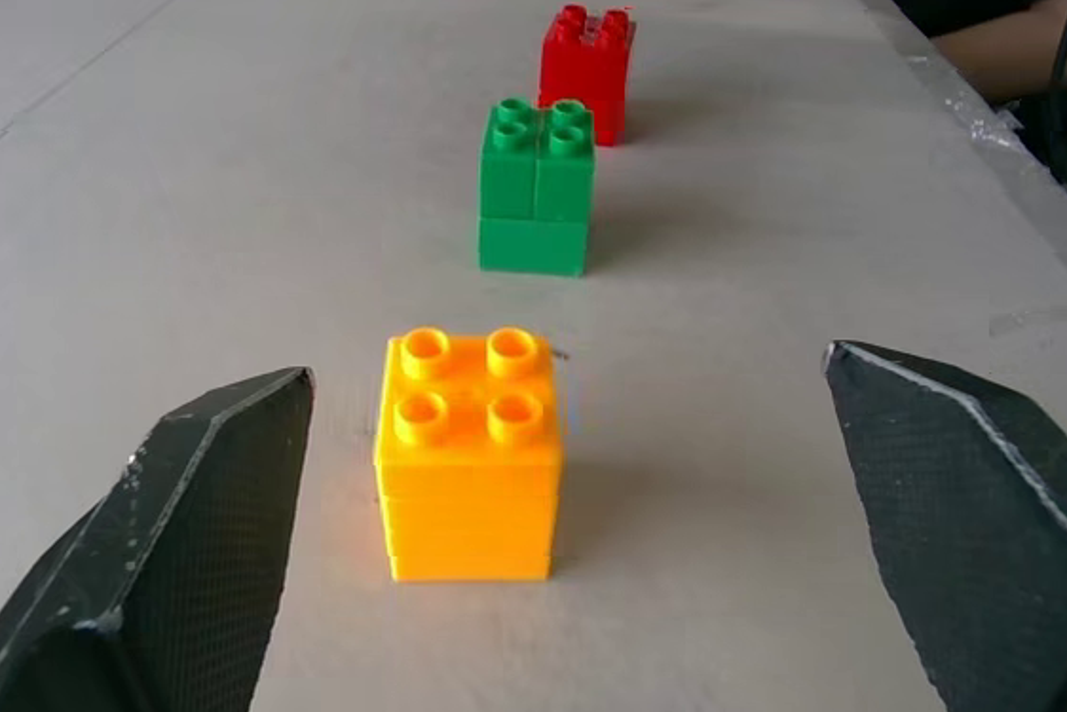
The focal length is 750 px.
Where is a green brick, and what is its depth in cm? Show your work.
Position in the image: (530, 247)
Opposite edges: (478, 243), (586, 249)
Size in the image = √((586 - 478)² + (249 - 243)²) = 108 px
Physical size ≈ 3.1 cm
Depth = focal length · physical size / size in the image = 750 · 3.1 / 108 = 21.5 cm
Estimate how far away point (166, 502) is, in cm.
6.5
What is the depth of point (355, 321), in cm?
20.5
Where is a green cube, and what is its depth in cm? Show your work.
Position in the image: (513, 126)
Opposite edges: (483, 156), (534, 161)
Size in the image = √((534 - 483)² + (161 - 156)²) = 51 px
Physical size ≈ 1.4 cm
Depth = focal length · physical size / size in the image = 750 · 1.4 / 51 = 20.6 cm
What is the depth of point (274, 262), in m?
0.22
